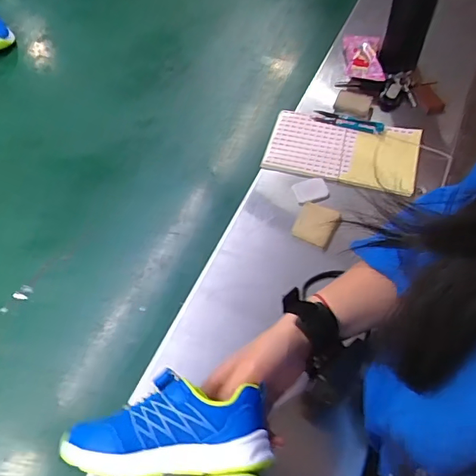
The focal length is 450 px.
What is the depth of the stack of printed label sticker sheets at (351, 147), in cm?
65.8
